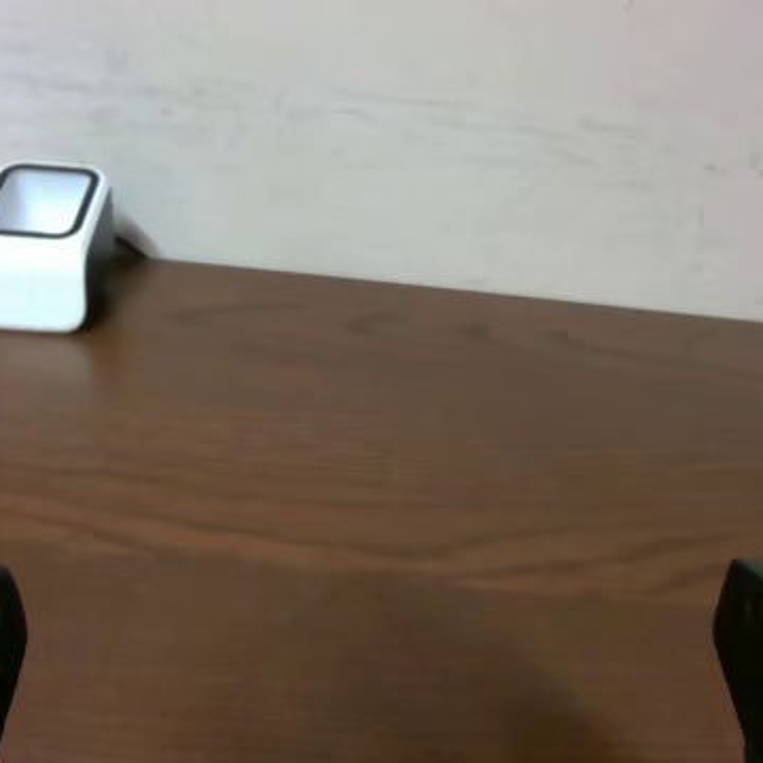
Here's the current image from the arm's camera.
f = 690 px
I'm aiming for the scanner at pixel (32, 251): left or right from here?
left
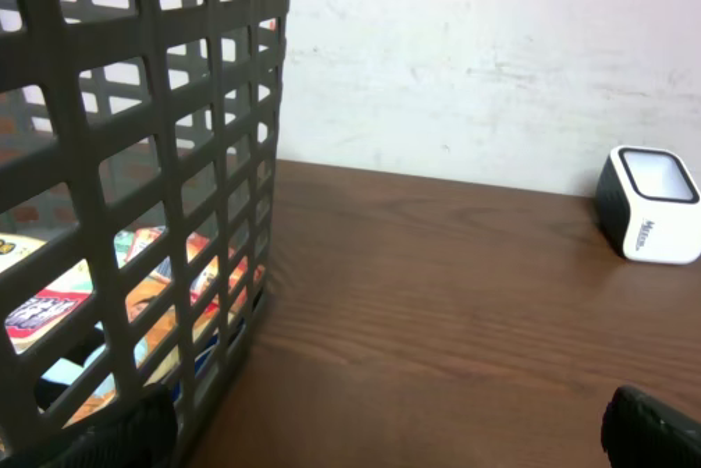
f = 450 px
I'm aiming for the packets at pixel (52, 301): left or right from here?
left
